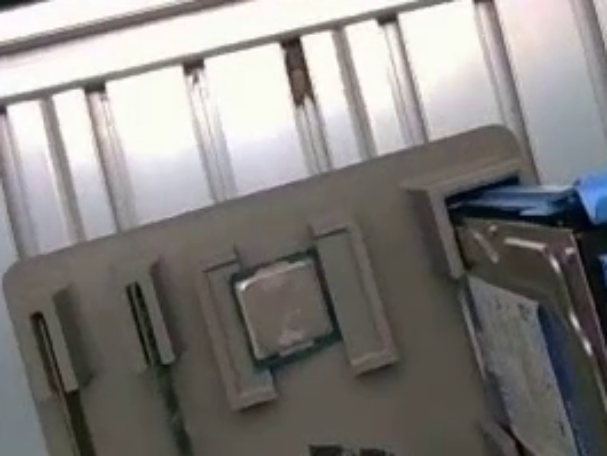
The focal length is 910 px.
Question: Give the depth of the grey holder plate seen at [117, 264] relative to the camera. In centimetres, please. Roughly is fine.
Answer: Roughly 35 centimetres from the viewpoint.

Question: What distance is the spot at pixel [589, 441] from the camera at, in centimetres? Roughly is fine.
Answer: Approximately 24 centimetres.

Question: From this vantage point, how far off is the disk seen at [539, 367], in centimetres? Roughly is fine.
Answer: 27 centimetres from the camera.

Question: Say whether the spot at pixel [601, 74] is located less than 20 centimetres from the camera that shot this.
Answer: No

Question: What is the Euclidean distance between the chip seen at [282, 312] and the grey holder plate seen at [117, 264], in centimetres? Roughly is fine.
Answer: My estimate is 7 centimetres.

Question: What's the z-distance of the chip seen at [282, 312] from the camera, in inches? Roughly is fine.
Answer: 14 inches, roughly.

